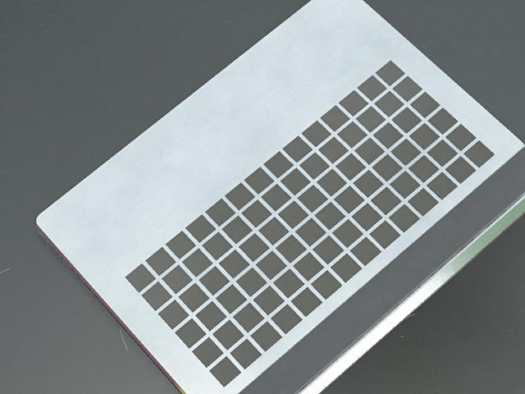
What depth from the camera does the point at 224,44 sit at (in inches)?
40.65

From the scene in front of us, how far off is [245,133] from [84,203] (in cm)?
13.1

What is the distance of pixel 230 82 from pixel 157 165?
88 millimetres

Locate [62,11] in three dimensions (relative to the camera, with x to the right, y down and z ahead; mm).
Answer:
(-162, -151, 1058)

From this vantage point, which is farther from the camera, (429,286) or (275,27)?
(275,27)

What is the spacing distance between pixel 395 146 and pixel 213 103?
0.471 feet

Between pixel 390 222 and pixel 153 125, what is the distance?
0.646 feet

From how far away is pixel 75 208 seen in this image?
968 mm

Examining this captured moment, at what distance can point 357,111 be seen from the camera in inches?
38.71

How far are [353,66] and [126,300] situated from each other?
0.824ft

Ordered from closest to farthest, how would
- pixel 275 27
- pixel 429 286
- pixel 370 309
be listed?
pixel 429 286
pixel 370 309
pixel 275 27

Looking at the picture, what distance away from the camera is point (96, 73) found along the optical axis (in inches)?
40.56

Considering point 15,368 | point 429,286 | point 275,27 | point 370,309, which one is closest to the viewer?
point 429,286

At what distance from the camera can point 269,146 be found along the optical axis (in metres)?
0.978

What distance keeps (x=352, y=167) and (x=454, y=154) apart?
2.97 inches

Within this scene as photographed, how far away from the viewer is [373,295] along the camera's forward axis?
834 millimetres

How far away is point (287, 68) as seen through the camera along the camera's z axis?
100.5 centimetres

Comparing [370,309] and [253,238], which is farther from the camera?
[253,238]

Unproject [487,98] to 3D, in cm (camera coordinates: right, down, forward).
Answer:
(17.2, -7.5, 99.4)

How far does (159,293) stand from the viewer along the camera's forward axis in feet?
3.062

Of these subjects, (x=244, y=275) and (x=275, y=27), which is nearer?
(x=244, y=275)

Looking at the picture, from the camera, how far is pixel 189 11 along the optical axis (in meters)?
1.048

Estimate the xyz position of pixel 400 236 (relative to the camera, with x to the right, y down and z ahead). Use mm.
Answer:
(100, 29, 939)
